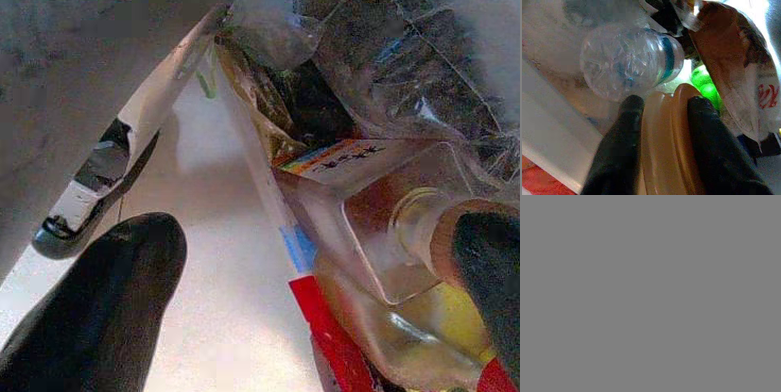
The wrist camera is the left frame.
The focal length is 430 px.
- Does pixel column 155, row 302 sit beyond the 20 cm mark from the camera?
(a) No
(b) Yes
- (a)
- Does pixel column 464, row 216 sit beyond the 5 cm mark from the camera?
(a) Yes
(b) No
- (a)
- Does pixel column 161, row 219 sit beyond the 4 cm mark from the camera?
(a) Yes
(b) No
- (a)
